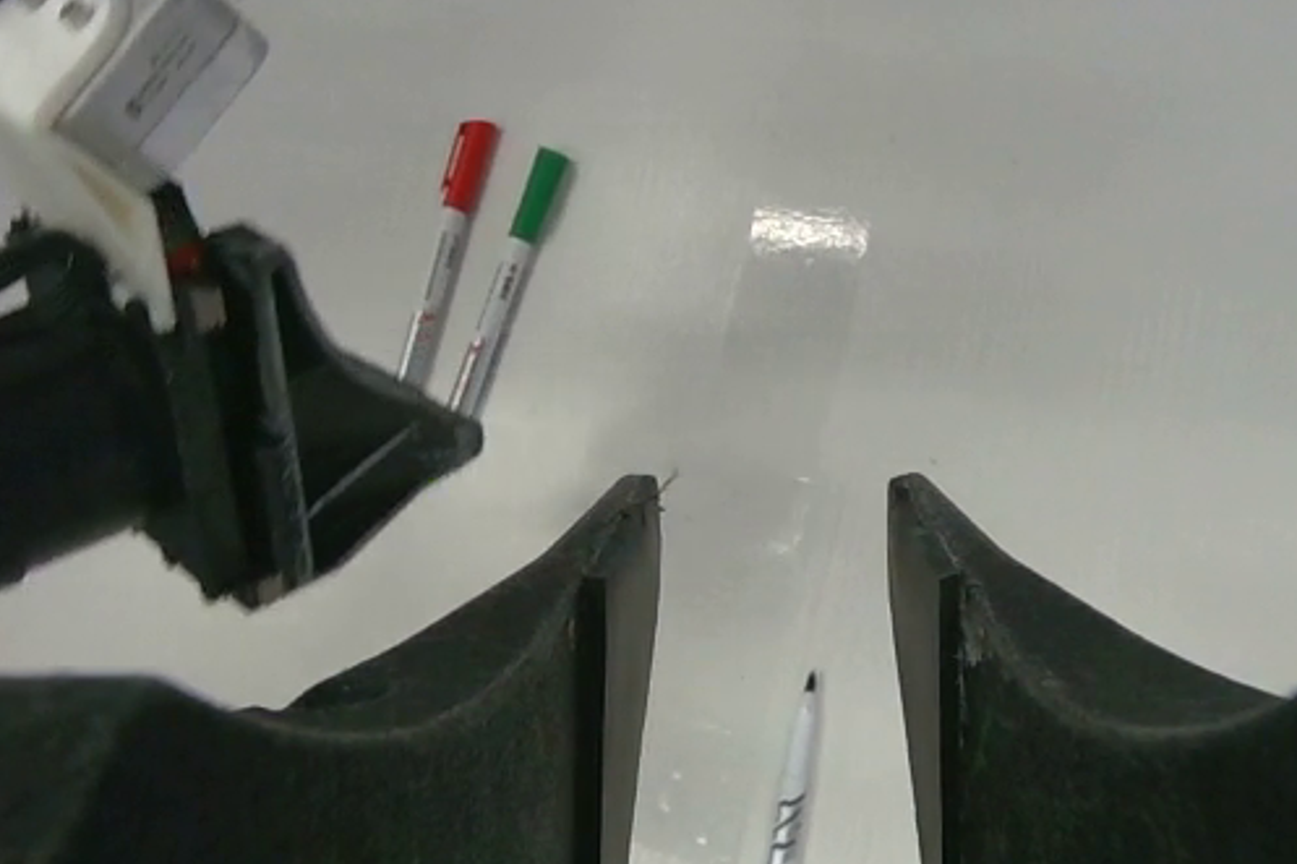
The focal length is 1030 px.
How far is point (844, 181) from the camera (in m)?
0.396
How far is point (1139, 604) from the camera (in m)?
0.337
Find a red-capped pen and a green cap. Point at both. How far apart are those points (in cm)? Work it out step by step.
Red-capped pen: at (476, 139), depth: about 44.2 cm
Green cap: at (549, 165), depth: about 42.9 cm
Offset in the image plane: about 3.7 cm
Depth offset = 44.2 - 42.9 = 1.3 cm
Straight-line distance = sqrt(offset in the image plane^2 + depth offset^2) = sqrt(3.7^2 + 1.3^2) = 3.9 cm
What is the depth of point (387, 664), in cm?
8.2
